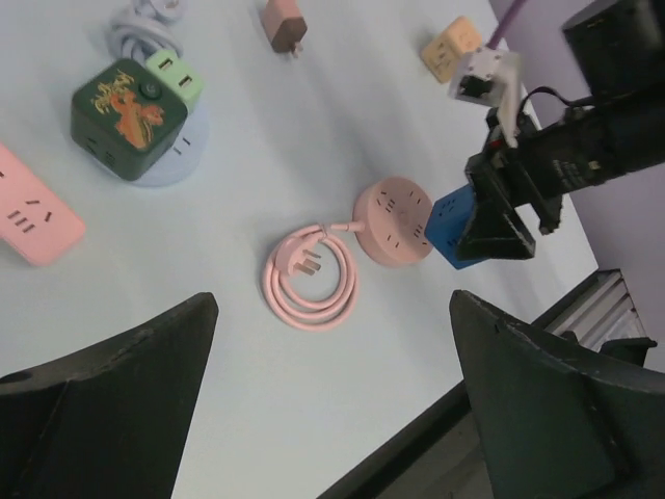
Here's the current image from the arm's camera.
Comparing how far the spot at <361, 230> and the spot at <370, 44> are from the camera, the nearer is the spot at <361, 230>.
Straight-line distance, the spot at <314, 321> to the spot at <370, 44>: 14.6 inches.
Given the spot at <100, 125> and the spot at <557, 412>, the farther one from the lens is the spot at <100, 125>.
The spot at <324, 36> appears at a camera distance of 19.4 inches.
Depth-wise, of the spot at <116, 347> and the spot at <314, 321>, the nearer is the spot at <116, 347>.
